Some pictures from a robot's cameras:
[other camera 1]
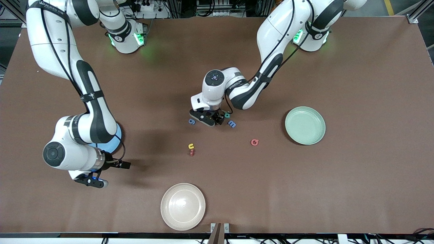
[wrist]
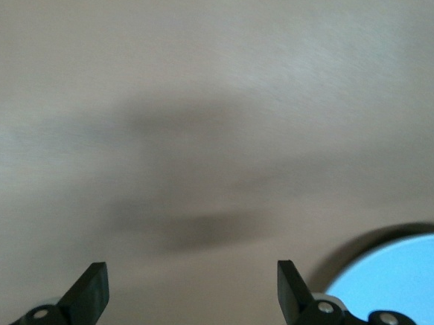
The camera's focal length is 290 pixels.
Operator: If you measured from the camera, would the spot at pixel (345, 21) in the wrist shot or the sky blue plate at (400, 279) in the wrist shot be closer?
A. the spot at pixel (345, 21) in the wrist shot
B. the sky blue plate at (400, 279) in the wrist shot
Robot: A.
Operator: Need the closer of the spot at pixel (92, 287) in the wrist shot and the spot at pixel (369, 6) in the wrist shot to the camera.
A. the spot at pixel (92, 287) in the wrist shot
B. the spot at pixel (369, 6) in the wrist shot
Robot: A.
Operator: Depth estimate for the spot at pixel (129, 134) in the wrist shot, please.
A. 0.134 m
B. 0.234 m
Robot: B.
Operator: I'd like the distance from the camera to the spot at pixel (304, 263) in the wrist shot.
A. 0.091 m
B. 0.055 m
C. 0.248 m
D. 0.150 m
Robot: C.
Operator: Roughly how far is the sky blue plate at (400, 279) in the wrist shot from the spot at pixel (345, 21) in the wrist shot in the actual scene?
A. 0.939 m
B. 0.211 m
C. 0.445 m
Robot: B.
